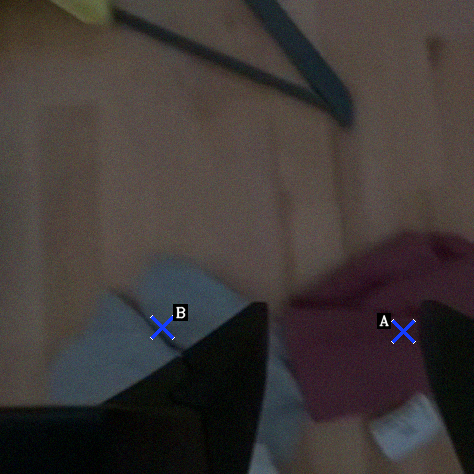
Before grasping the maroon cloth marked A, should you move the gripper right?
yes
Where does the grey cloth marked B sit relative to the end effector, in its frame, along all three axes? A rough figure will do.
11cm left, 10cm down and 16cm forward
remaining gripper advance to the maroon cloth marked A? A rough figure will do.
17cm
